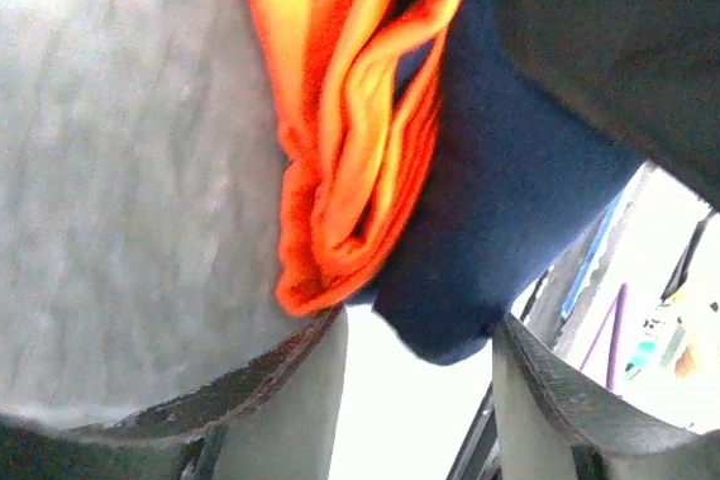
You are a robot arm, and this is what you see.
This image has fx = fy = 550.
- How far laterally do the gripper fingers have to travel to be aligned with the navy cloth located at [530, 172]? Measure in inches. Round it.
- Right: 1 in.
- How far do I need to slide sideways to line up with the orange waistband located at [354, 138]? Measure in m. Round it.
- Left: 0.01 m.
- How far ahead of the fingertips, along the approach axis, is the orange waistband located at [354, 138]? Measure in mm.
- 6 mm.
